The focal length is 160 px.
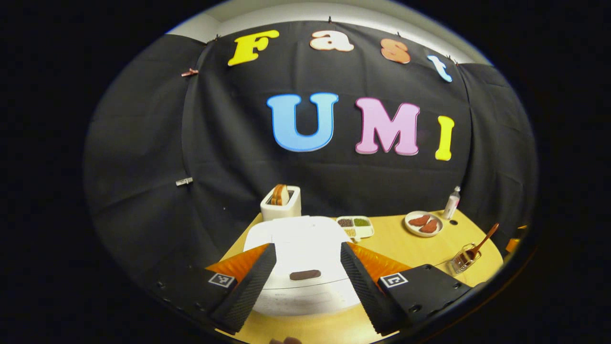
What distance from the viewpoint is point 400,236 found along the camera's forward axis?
0.508 m

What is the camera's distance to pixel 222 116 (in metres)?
0.638

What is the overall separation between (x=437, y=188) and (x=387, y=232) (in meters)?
0.517

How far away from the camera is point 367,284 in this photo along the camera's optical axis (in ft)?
0.216

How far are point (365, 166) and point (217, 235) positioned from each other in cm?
98.3

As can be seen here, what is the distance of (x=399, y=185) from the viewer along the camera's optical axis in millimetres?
699

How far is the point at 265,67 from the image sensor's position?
1.849ft

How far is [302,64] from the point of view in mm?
557

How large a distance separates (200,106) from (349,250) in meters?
0.962

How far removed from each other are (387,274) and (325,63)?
0.843 metres

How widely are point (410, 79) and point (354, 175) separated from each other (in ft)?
2.283

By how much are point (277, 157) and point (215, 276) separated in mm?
671

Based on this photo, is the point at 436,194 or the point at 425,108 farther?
the point at 436,194

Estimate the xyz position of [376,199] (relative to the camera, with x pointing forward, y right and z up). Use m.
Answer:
(0.726, 0.351, -0.146)

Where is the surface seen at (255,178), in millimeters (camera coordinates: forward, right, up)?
(727, -266, -18)

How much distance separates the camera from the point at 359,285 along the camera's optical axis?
0.250 ft

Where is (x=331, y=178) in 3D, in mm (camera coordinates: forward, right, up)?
(708, 109, -17)

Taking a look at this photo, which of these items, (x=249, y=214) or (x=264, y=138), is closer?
(x=264, y=138)

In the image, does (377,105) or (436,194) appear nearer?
(377,105)

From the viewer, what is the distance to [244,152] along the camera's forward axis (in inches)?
27.34

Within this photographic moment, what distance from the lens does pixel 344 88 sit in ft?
1.927
